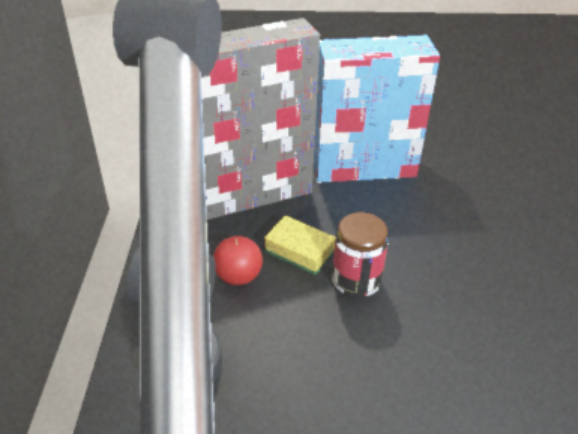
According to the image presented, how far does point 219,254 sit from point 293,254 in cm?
10.8

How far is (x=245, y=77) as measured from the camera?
0.807 m

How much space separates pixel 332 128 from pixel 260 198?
15.5 centimetres

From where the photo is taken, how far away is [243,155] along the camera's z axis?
89.0 centimetres

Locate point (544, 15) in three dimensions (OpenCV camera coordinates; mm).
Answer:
(612, -485, 1496)

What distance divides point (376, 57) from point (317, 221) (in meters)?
0.256

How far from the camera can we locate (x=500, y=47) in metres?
1.374

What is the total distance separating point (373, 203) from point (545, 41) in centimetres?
71.4

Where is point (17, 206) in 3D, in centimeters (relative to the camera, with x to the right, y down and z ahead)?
(-58.7, -2.4, 131.0)

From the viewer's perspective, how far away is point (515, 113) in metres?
1.176

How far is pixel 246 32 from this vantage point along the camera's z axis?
2.664 feet

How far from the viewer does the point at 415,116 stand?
94.7 centimetres

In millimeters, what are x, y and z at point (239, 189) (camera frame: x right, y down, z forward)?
(-75, -42, 930)

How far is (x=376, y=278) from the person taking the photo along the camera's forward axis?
2.676 feet

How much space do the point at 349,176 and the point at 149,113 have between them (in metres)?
0.572

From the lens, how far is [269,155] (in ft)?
2.983

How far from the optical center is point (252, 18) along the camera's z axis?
1.472 m
